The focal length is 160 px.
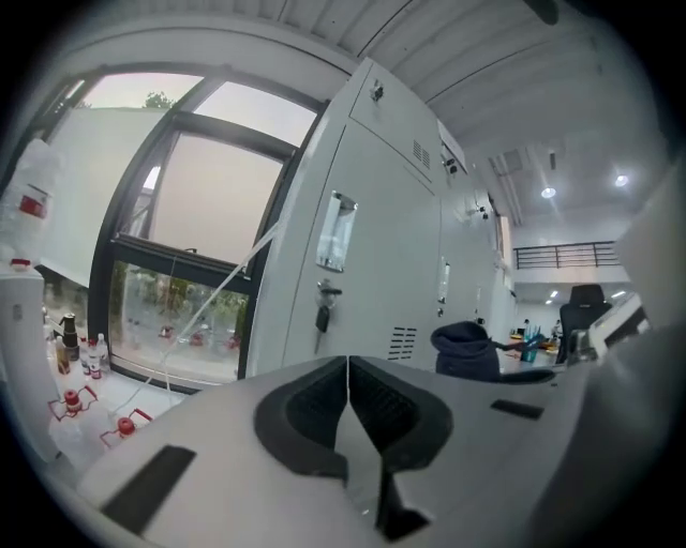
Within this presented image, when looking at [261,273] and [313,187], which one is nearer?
[313,187]

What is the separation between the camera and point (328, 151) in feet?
0.680

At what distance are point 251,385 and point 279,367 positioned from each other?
135 mm

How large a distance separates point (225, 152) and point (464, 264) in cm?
136.7

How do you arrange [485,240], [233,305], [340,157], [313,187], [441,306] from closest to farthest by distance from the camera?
[313,187] → [340,157] → [441,306] → [485,240] → [233,305]

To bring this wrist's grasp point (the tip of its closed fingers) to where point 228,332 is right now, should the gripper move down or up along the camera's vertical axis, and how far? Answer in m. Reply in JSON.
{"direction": "down", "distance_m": 0.262}

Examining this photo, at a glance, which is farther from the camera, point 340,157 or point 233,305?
point 233,305

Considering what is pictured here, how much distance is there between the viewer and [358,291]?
227 mm

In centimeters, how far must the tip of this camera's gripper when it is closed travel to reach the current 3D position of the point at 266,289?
12.3

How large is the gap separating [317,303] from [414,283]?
0.191m

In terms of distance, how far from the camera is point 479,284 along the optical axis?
0.502 metres

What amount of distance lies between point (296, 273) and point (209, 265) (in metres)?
0.759

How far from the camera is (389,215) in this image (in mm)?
263

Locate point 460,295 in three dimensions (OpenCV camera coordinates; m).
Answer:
(0.329, 0.063, 0.403)

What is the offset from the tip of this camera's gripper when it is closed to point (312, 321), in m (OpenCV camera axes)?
(-0.048, 0.005, 0.082)

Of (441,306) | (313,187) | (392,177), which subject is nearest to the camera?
(313,187)

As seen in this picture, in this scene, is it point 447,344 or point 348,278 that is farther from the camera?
point 348,278

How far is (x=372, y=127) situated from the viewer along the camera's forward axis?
0.839 ft

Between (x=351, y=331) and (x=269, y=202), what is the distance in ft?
2.991

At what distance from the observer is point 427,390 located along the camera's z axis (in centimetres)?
5.2

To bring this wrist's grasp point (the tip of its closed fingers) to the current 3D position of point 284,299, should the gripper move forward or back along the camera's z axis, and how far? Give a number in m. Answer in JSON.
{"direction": "forward", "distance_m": 0.066}

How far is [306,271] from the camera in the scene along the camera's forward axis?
0.623 feet

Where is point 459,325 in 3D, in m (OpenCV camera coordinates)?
(0.128, 0.059, 0.155)

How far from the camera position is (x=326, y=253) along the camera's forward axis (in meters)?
0.203

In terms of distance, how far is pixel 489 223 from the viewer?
64.0 centimetres

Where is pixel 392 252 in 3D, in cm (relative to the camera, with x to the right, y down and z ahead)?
(8.0, -3.7, 26.4)

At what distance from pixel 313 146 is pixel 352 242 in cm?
16.0
